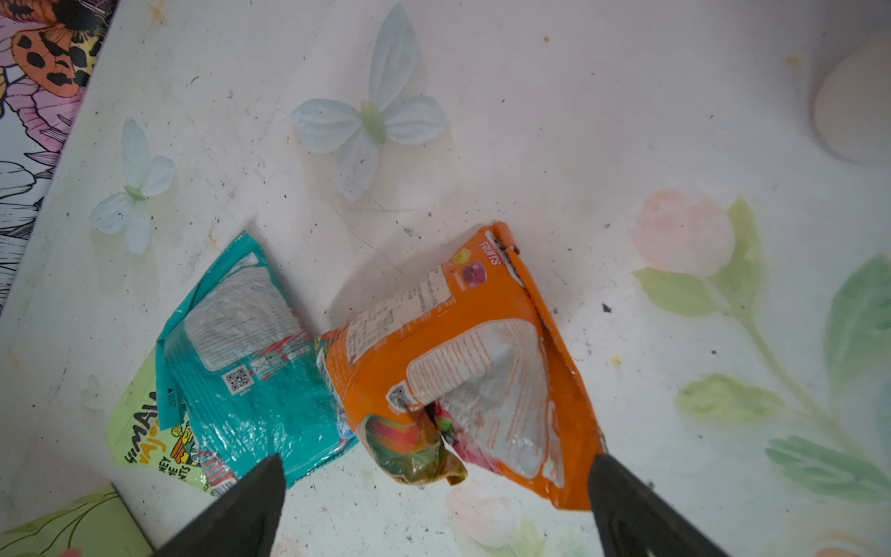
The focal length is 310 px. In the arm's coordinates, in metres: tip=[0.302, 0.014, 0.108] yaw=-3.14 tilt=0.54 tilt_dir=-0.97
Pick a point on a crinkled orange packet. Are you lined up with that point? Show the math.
Crinkled orange packet: pixel (450, 362)
Going straight down, the gripper lands at: (463, 419)
Offset right in the image ≈ -0.001 m
Offset up in the image ≈ 0.025 m
Image right, in the arm's axes = (cos(yaw), sin(yaw)) = (cos(-3.14), sin(-3.14)) = (-1.000, -0.002)
Image up, in the arm's axes = (-sin(yaw), cos(yaw)) = (0.002, -1.000)
Move = offset right * image right + offset up * image up = -0.001 * (-1.000, -0.002) + 0.025 * (0.002, -1.000) = (0.001, -0.025) m
New position = tip + move = (0.302, 0.014) + (0.001, -0.025) = (0.303, -0.011) m
Length of the move = sqrt(0.001^2 + (-0.025)^2) = 0.025 m
Lined up (within 0.02 m)? 0.025 >= 0.02, so no
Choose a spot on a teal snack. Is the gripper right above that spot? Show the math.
Teal snack: pixel (236, 372)
Going straight down, the gripper lands at: (463, 419)
Offset right in the image ≈ -0.132 m
Offset up in the image ≈ 0.007 m
Image right, in the arm's axes = (cos(yaw), sin(yaw)) = (cos(-3.14), sin(-3.14)) = (-1.000, -0.002)
Image up, in the arm's axes = (-sin(yaw), cos(yaw)) = (0.002, -1.000)
Move = offset right * image right + offset up * image up = -0.132 * (-1.000, -0.002) + 0.007 * (0.002, -1.000) = (0.132, -0.007) m
New position = tip + move = (0.302, 0.014) + (0.132, -0.007) = (0.434, 0.007) m
Length of the move = sqrt(0.132^2 + (-0.007)^2) = 0.132 m
Lined up (within 0.02 m)? 0.132 >= 0.02, so no
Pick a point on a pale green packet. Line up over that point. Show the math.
Pale green packet: pixel (144, 445)
Going straight down, the gripper lands at: (463, 419)
Offset right in the image ≈ -0.250 m
Offset up in the image ≈ -0.059 m
Image right, in the arm's axes = (cos(yaw), sin(yaw)) = (cos(-3.14), sin(-3.14)) = (-1.000, -0.002)
Image up, in the arm's axes = (-sin(yaw), cos(yaw)) = (0.002, -1.000)
Move = offset right * image right + offset up * image up = -0.250 * (-1.000, -0.002) + (-0.059) * (0.002, -1.000) = (0.250, 0.059) m
New position = tip + move = (0.302, 0.014) + (0.250, 0.059) = (0.552, 0.073) m
Length of the move = sqrt(0.250^2 + 0.059^2) = 0.257 m
Lined up to begin with (within 0.02 m)? 0.257 >= 0.02, so no
